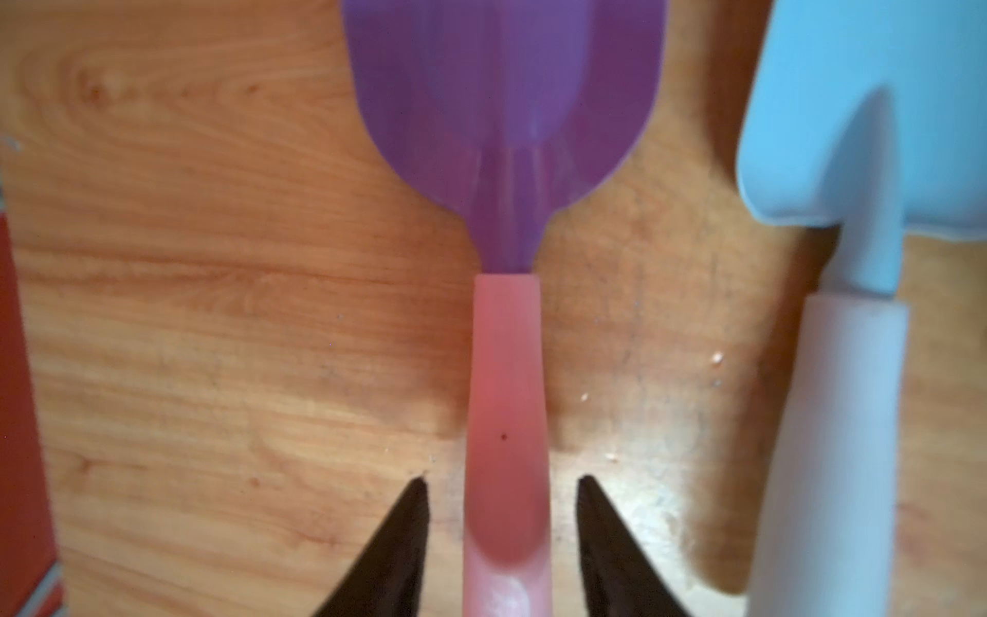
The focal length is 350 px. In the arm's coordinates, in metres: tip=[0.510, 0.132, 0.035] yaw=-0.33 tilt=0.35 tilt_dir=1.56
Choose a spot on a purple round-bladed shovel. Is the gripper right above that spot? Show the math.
Purple round-bladed shovel: pixel (505, 133)
Going straight down, the gripper lands at: (499, 494)
Gap right in the picture ≈ 0.001 m
Gap up in the picture ≈ 0.090 m
Picture right, in the arm's axes = (cos(yaw), sin(yaw)) = (cos(-0.33), sin(-0.33)) = (0.946, -0.324)
Picture up, in the arm's axes = (-sin(yaw), cos(yaw)) = (0.324, 0.946)
Move = gap right * picture right + gap up * picture up = 0.001 * (0.946, -0.324) + 0.090 * (0.324, 0.946) = (0.030, 0.085) m
Target = tip + move = (0.510, 0.132) + (0.030, 0.085) = (0.540, 0.217) m
Length of the move = sqrt(0.030^2 + 0.085^2) = 0.090 m
Lined up (within 0.02 m)? 0.090 >= 0.02, so no
